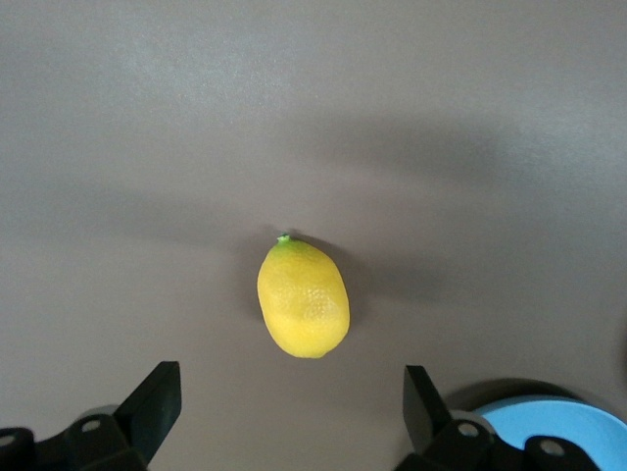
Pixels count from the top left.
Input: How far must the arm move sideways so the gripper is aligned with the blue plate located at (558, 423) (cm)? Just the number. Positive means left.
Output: -22.5
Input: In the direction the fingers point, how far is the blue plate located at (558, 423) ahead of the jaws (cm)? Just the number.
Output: 16.1
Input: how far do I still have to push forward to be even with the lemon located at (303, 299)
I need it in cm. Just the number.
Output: 8.8
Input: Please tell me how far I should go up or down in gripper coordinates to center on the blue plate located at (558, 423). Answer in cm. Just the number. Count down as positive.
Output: 11.5
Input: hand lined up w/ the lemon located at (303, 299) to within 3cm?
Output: Yes.
